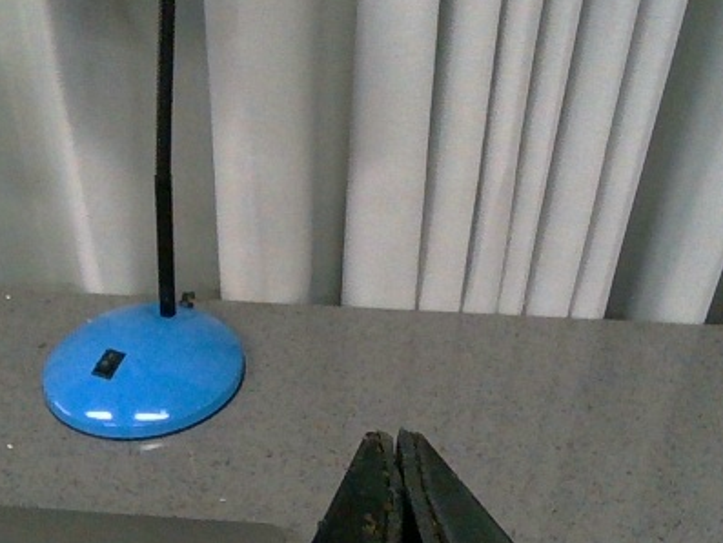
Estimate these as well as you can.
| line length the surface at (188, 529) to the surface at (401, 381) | 190 millimetres |
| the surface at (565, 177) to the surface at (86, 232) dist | 369 millimetres |
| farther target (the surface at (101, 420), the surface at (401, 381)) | the surface at (401, 381) |
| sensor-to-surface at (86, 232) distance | 567 millimetres |
